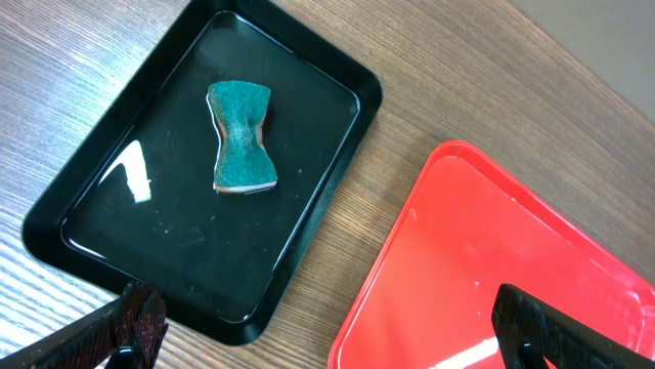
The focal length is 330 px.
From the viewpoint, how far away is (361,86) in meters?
0.335

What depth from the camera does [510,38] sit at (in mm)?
432

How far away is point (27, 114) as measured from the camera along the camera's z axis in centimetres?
26.5

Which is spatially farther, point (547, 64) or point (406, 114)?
point (547, 64)

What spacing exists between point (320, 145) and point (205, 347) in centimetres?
21.1

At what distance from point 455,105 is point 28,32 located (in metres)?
0.418

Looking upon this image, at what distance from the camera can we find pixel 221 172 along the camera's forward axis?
0.907ft

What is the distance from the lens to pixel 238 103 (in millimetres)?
283

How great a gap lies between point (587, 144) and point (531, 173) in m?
0.115

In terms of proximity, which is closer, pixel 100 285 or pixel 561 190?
pixel 100 285

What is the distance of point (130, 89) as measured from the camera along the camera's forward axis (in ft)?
0.871

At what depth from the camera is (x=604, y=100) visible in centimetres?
47.2

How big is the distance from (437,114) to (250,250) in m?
0.256

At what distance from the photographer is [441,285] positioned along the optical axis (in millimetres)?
357

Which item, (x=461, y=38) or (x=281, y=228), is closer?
(x=281, y=228)

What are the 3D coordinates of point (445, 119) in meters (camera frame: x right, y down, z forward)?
(0.137, -0.077, 0.387)

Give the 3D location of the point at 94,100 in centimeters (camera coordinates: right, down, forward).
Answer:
(-19.9, -7.2, 28.0)
